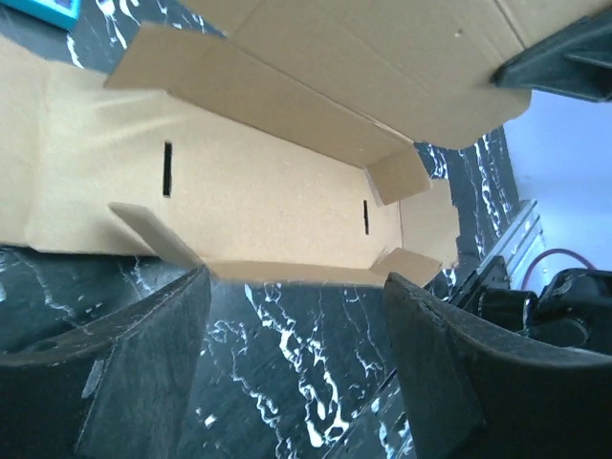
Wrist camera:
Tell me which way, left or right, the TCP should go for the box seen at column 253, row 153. left
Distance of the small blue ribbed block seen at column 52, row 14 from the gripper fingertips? 0.172 metres
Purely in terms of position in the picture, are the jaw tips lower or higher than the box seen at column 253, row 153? lower
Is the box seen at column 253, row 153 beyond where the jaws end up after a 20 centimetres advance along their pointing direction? nope
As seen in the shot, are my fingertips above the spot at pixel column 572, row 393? yep
